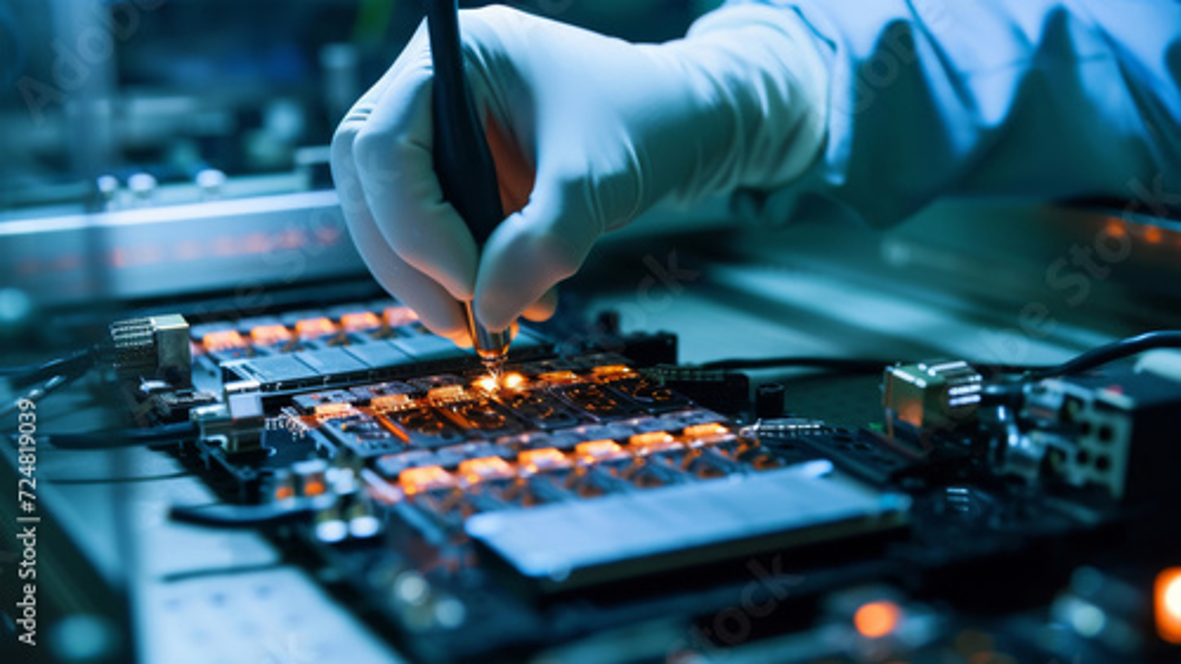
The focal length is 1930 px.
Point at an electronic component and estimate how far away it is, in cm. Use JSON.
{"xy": [683, 528], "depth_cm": 61.1}
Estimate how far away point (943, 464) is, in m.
0.687
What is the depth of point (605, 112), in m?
0.833
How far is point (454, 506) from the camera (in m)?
0.647
